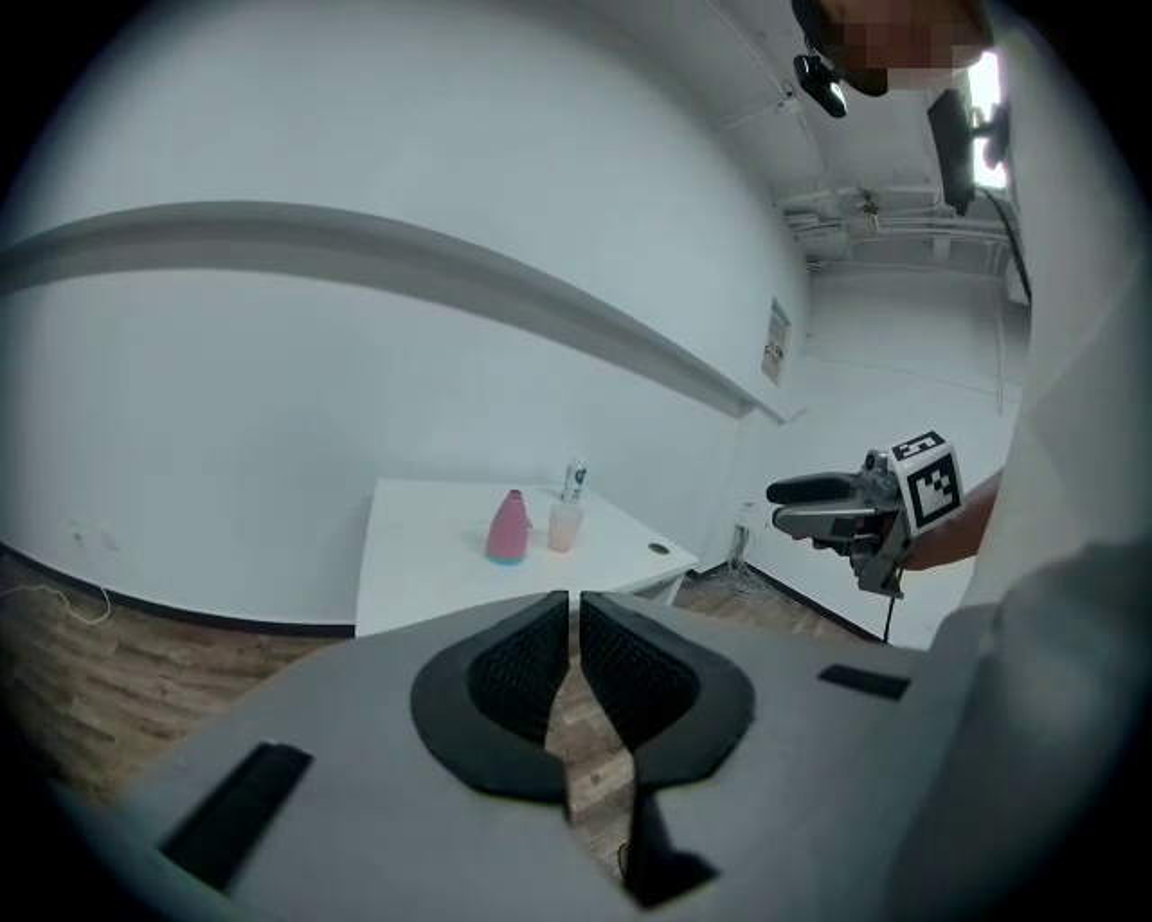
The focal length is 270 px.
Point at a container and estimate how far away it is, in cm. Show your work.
Location: (508, 528)
Edge pixels: (501, 563), (521, 492)
Size in the image = √((521 - 501)² + (563 - 492)²) = 74 px
Actual size ≈ 15.1 cm
Depth = focal length × actual size / size in the image = 270 × 15.1 / 74 = 55.1 cm
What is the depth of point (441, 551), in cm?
50.5
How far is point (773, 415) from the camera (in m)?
2.047
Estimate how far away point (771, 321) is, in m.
1.643
